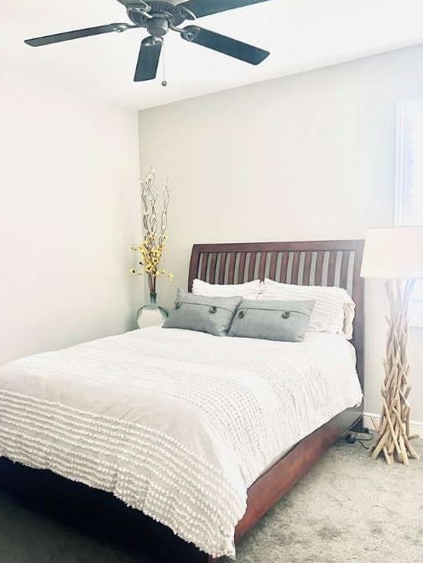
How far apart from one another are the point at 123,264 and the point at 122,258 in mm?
68

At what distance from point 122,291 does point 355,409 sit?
246 cm

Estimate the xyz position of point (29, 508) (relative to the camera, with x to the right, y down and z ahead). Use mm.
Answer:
(-958, 1194, 2436)

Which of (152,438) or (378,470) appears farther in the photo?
(378,470)

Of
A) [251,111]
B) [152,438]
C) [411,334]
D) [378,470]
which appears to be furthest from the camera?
[251,111]

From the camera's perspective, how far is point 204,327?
3.41 meters

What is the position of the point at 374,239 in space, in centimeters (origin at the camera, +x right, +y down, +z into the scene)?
(102, -26, 293)

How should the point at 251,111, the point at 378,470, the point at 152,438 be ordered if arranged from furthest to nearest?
1. the point at 251,111
2. the point at 378,470
3. the point at 152,438

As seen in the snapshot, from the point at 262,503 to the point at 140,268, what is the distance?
3132 millimetres

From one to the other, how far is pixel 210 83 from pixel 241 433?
10.4 ft

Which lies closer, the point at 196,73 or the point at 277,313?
the point at 277,313

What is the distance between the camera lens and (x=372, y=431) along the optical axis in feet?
11.4

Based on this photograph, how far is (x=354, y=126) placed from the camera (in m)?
3.59

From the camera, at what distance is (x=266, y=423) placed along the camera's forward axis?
6.95ft

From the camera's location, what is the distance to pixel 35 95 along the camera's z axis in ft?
12.5

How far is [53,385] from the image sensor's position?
2249 millimetres

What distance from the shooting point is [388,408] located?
9.79ft

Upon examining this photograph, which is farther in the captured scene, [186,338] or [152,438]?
[186,338]

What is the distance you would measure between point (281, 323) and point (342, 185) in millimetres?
1286

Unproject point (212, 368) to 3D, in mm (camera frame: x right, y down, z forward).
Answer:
(4, 449, 2393)

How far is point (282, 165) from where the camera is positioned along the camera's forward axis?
3.95 metres

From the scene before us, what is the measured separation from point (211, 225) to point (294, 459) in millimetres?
2517

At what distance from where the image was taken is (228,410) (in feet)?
6.38
